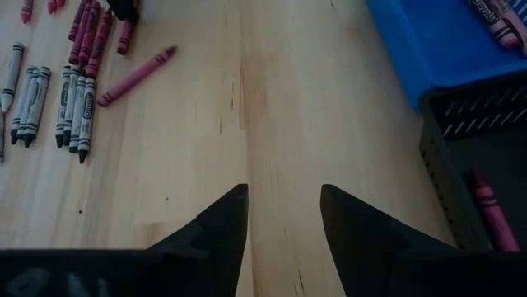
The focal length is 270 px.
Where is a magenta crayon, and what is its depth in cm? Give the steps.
Location: (156, 62)
Edge pixels: (100, 104), (176, 47)
Span in pixels = √((176 − 100)² + (104 − 47)²) = 95 px
Physical span ≈ 9.0 cm
Depth = focal length × physical span / span in pixels = 270 × 9.0 / 95 = 25.6 cm
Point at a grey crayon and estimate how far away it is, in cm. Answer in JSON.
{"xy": [15, 124], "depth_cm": 25.8}
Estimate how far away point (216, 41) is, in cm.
25.2
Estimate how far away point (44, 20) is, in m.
0.320
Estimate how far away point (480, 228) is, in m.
0.117
